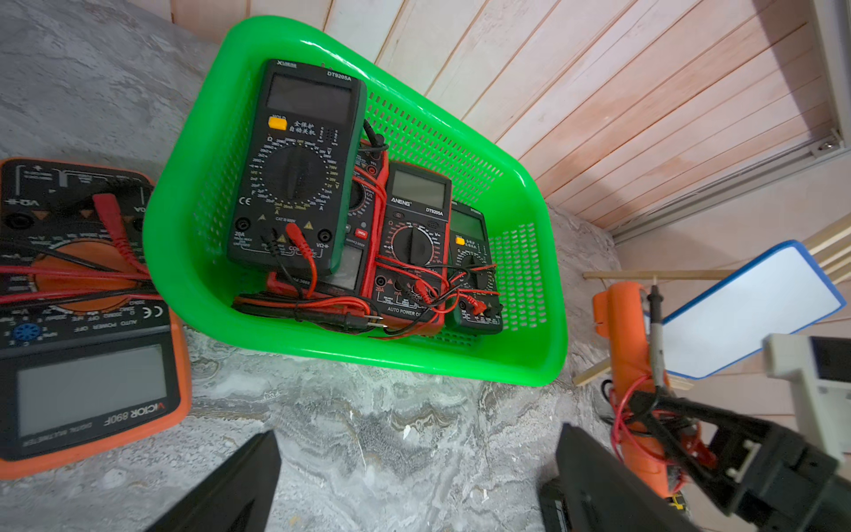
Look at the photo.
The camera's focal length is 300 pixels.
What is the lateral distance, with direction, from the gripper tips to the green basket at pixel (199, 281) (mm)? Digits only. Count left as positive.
+121
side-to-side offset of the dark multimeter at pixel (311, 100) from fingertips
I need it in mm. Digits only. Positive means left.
+87
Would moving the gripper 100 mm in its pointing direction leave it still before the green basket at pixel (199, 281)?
No
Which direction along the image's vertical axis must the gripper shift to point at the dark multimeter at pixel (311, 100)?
up
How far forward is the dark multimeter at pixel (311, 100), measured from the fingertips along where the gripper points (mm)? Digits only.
215
